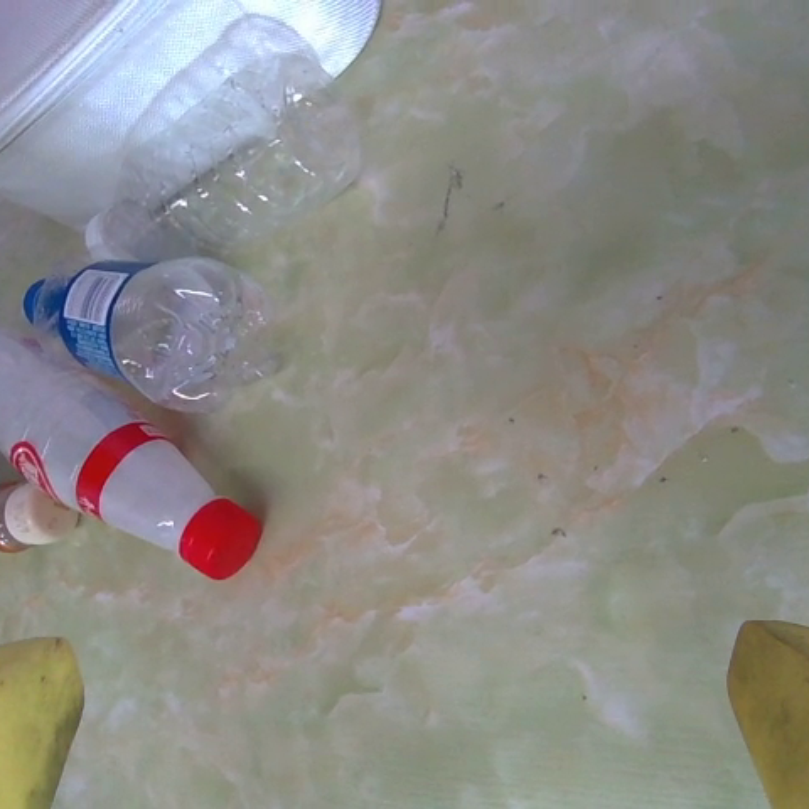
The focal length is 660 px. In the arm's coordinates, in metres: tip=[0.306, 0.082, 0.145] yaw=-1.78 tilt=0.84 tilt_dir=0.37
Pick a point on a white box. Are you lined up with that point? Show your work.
White box: pixel (49, 83)
Where the gripper would land if it went straight down: (626, 606)
Gap right in the picture: about -0.182 m
Gap up in the picture: about 0.207 m
Picture right, in the arm's axes = (cos(yaw), sin(yaw)) = (cos(-1.78), sin(-1.78)) = (-0.208, -0.978)
Picture up, in the arm's axes = (-sin(yaw), cos(yaw)) = (0.978, -0.208)
Move = gap right * picture right + gap up * picture up = -0.182 * (-0.208, -0.978) + 0.207 * (0.978, -0.208) = (0.240, 0.135) m
Target = tip + move = (0.306, 0.082) + (0.240, 0.135) = (0.546, 0.217) m
Length of the move = sqrt(0.240^2 + 0.135^2) = 0.275 m
Lined up (within 0.02 m)? 0.275 >= 0.02, so no
